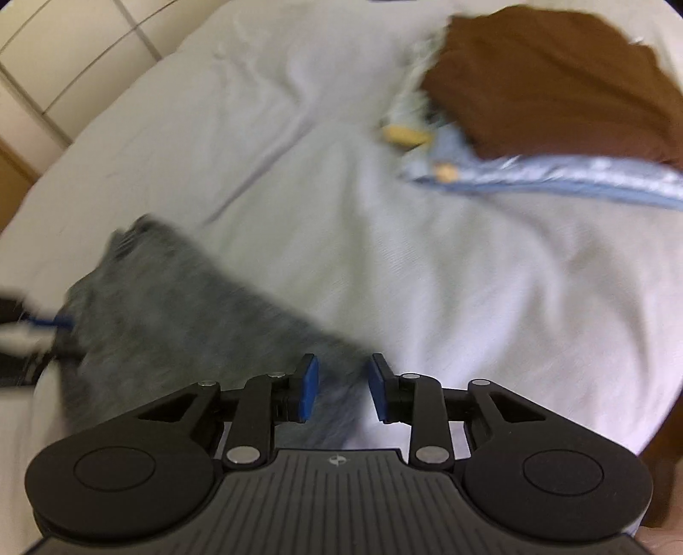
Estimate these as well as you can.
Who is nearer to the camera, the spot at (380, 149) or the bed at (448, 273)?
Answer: the bed at (448, 273)
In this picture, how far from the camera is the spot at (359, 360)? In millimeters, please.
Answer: roughly 148 millimeters
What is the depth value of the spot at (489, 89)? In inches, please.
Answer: roughly 6.5 inches
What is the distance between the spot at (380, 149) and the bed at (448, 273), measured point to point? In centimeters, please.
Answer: roughly 11.6 centimeters
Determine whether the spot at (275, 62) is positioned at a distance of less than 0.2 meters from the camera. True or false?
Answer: false
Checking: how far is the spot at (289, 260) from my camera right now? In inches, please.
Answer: roughly 7.6 inches
